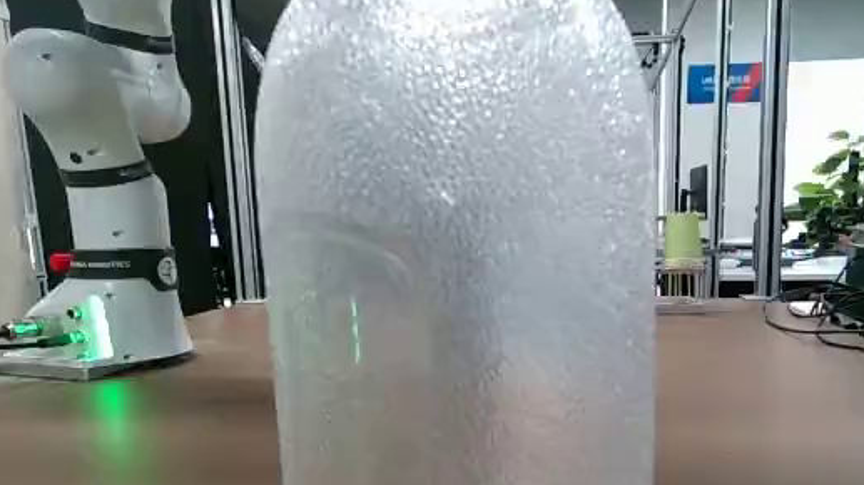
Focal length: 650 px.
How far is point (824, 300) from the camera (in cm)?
114.7
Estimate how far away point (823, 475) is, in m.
0.440
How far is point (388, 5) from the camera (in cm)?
11.0
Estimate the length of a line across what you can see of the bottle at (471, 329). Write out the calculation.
Physical size ≈ 7.5 cm
Edge pixels: (271, 329), (652, 329)
Size in the image = 652 - 271 = 381 px
